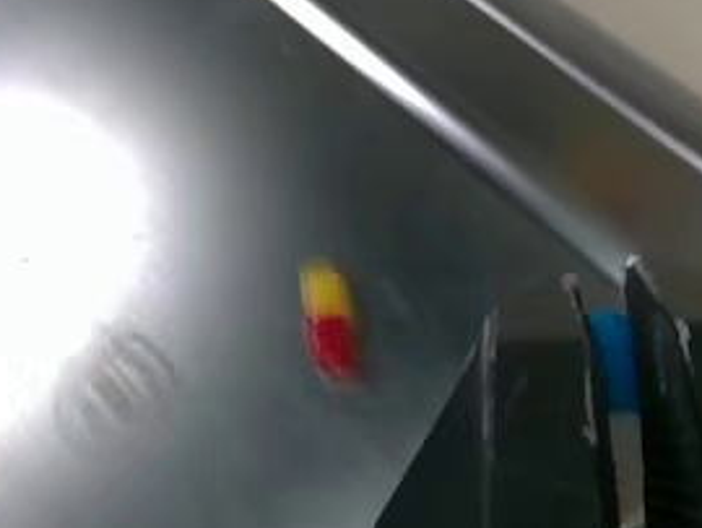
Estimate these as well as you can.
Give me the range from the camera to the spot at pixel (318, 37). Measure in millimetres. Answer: approx. 233mm
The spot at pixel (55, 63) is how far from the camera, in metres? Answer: approx. 0.246m
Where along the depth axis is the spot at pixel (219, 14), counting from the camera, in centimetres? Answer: approx. 24.2cm
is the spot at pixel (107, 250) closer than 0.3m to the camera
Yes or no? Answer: yes
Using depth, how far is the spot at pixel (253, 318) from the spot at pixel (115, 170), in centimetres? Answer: approx. 5.1cm
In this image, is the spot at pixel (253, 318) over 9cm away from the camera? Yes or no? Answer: yes
